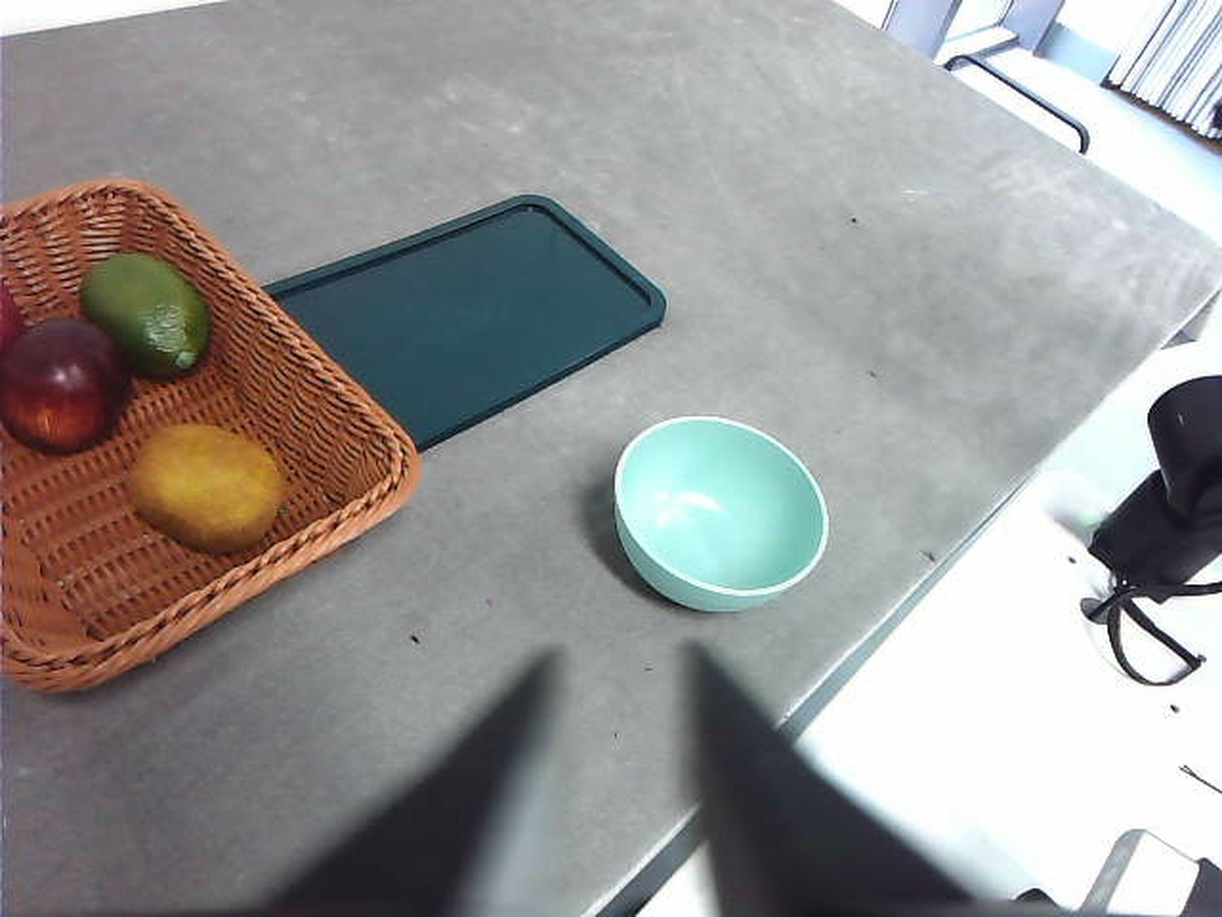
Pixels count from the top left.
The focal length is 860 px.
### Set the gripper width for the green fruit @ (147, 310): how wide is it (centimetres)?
I'd say 5.0 centimetres.

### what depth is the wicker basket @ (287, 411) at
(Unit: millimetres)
Roughly 476 millimetres.

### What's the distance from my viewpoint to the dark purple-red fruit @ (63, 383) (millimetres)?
The dark purple-red fruit @ (63, 383) sits about 422 millimetres away.

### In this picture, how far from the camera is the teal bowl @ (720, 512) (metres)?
Around 0.535 metres.

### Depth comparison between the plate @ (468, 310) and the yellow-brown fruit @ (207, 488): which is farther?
The plate is the farther one.

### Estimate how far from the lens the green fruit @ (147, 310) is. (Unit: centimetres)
Maybe 46.2 centimetres.

